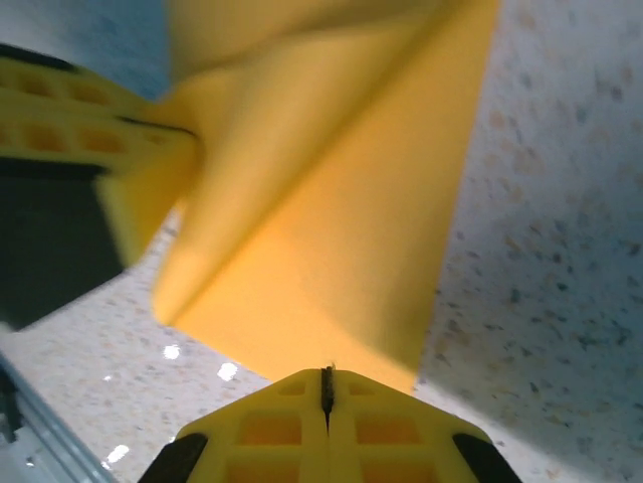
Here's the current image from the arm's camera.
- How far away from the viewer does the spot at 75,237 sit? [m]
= 0.092
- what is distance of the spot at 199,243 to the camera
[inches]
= 4.5
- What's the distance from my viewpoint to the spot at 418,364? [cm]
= 9.9
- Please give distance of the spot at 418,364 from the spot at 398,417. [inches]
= 1.2
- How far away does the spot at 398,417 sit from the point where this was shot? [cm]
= 7.0
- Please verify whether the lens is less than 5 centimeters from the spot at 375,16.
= No.
